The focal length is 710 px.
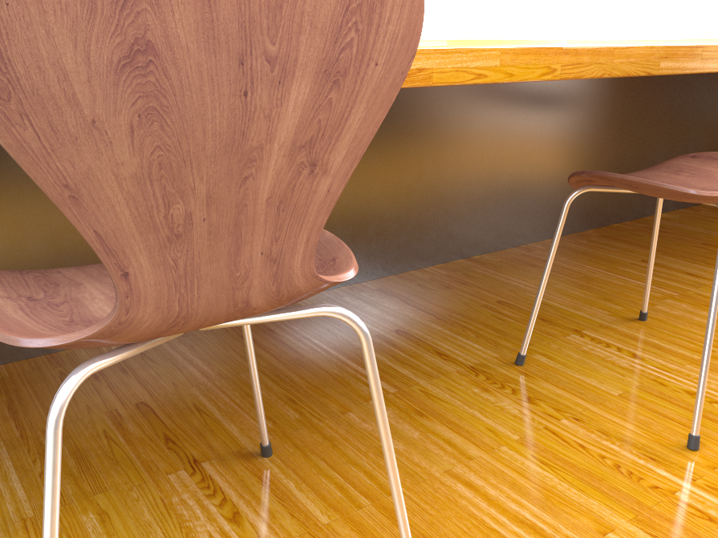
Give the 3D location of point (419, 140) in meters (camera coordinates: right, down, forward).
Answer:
(0.16, -0.33, 1.85)

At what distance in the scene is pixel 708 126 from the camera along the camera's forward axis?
2.64m

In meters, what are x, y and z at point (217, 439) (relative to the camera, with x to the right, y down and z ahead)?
(-0.23, 0.27, 1.14)

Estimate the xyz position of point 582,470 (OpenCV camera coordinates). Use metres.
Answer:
(0.33, 0.30, 1.07)

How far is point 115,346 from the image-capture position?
4.82ft

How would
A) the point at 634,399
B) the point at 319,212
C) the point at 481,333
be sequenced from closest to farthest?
the point at 319,212 → the point at 634,399 → the point at 481,333

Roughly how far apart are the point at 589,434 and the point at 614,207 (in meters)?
1.44

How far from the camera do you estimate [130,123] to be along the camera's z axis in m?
0.50

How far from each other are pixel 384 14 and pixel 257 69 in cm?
13

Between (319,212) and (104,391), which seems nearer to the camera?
(319,212)

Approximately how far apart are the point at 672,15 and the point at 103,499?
12.7 ft

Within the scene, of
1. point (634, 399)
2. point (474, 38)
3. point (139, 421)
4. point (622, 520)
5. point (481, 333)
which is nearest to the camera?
point (622, 520)

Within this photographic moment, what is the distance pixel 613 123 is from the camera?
7.57ft

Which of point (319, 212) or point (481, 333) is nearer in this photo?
point (319, 212)

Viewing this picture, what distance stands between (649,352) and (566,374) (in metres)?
0.22

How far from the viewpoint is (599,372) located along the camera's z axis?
138 centimetres

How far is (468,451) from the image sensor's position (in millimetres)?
1118

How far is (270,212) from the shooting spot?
0.60m

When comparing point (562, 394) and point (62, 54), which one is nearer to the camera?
point (62, 54)

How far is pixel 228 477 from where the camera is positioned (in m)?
1.04

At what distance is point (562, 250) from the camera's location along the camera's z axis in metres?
2.16

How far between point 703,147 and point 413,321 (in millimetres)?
1663

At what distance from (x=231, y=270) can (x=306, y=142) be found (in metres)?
0.13
